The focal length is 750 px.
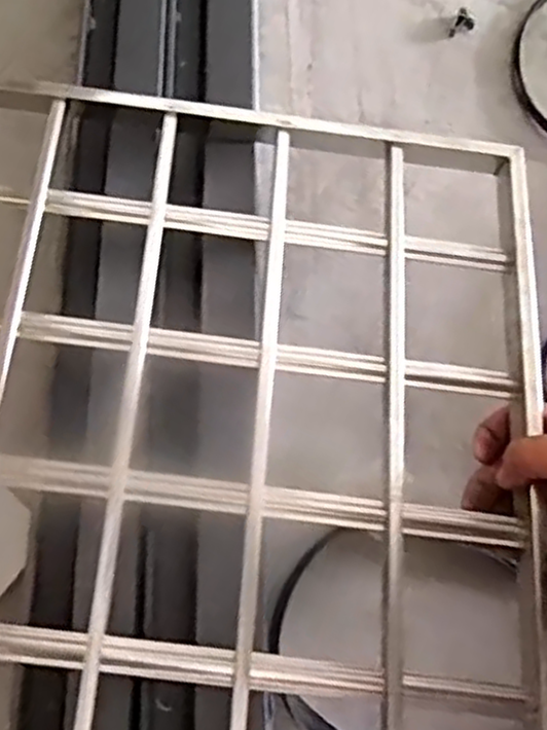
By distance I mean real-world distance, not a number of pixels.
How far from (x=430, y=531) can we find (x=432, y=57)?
399 millimetres

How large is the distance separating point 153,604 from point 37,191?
25.7 centimetres

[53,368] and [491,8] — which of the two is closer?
[53,368]

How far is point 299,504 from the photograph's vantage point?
44.5cm

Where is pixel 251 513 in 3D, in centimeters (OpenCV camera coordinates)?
(-1.4, 8.1, 44.0)

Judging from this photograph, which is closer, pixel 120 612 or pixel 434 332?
pixel 120 612

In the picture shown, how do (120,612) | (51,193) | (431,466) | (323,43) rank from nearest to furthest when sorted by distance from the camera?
(120,612), (51,193), (431,466), (323,43)

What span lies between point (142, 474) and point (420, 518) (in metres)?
0.159

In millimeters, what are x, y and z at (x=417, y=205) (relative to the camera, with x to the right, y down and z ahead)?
(114, -128, 596)

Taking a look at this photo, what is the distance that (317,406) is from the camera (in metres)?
0.533

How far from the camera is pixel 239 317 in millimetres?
486

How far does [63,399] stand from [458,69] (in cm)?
42.7

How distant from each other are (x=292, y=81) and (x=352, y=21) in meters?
0.080

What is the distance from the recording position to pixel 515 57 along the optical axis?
62.0cm

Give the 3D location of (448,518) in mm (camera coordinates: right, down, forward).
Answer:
(98, 84, 456)

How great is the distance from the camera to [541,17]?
648mm

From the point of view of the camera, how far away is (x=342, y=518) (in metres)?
0.449

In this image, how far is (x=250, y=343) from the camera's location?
0.463m

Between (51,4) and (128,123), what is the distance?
0.658 ft

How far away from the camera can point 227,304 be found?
486mm

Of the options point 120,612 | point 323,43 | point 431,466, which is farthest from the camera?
point 323,43

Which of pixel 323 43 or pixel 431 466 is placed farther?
pixel 323 43

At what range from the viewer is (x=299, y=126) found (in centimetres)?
49.7
